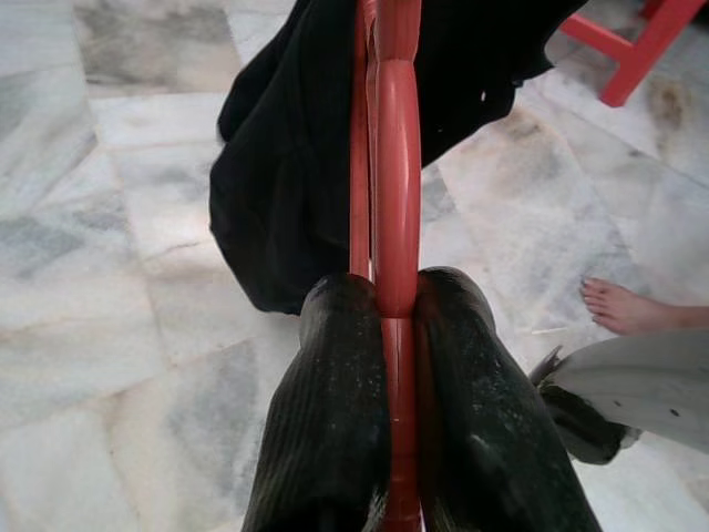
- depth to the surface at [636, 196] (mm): 980
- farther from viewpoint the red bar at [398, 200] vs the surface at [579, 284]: surface at [579, 284]
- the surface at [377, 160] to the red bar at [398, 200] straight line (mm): 10
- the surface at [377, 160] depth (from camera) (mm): 89
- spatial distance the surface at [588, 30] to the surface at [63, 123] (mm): 1091
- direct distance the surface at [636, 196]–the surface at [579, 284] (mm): 271
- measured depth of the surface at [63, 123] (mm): 847
